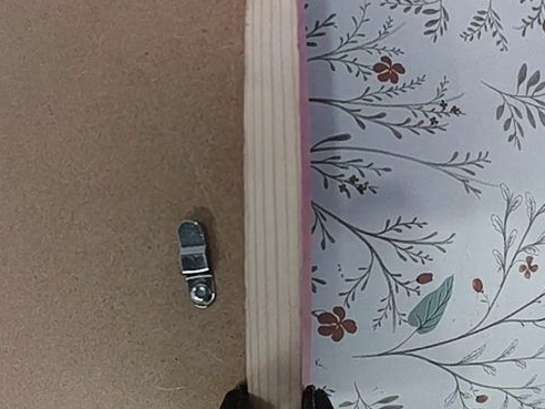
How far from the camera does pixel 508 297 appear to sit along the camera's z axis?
0.170 metres

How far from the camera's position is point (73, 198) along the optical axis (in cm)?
14.4

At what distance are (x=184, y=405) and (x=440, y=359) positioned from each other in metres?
0.131

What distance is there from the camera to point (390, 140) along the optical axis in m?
0.171

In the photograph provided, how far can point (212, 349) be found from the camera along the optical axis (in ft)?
0.456

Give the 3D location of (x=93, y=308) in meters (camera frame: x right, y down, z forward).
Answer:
(-0.074, 0.043, 0.141)

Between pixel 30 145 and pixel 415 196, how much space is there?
0.181 metres

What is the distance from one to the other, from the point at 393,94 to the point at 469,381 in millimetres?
159

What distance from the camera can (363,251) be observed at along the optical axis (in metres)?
0.175

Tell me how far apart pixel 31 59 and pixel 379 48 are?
0.556 feet

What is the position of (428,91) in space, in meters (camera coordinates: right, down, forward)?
(0.076, -0.055, 0.168)

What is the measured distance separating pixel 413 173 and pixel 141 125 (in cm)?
12.4

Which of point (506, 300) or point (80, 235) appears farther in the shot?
point (506, 300)

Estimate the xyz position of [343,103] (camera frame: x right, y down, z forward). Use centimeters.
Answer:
(3.4, -4.8, 17.2)

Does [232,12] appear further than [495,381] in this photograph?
No

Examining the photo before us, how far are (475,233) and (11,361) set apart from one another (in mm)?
236

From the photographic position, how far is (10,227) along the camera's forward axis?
144mm

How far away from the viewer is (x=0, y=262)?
143mm

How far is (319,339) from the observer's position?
0.179m

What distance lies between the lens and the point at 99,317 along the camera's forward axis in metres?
0.141
